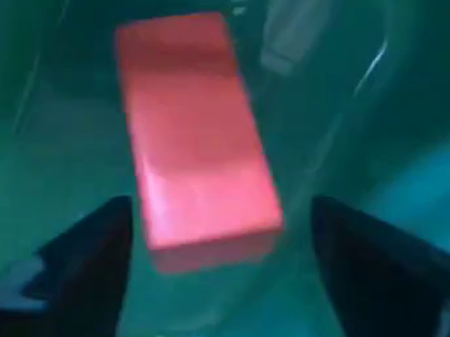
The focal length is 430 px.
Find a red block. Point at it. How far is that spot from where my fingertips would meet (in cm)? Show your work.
Where the fingertips would meet: pixel (229, 212), depth ~ 10.9 cm
Red block: pixel (198, 185), depth ~ 10.0 cm
Forward = object depth - fingertip depth = 10.0 - 10.9 = -0.9 cm
Right of the fingertips ~ -0.8 cm
Down from the fingertips ~ -0.8 cm
Straight-line distance = sqrt(forward**2 + right**2 + down**2) = sqrt((-0.9)**2 + (-0.8)**2 + (-0.8)**2) = 1.4 cm
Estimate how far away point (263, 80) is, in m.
0.15
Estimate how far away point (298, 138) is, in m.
0.17
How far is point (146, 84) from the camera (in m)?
0.11
